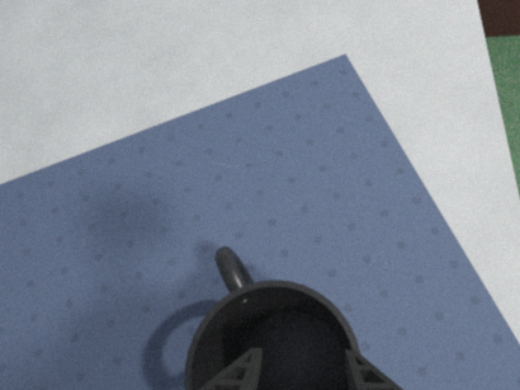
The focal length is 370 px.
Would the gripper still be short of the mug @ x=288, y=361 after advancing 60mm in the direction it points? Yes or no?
yes
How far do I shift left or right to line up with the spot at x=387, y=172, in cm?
right 6.5
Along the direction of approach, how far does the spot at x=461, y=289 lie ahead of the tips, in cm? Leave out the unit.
10.8
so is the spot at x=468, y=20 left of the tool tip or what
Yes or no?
no
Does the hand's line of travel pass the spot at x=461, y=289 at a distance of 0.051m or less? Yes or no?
no
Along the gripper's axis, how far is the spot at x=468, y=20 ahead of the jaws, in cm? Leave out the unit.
23.1
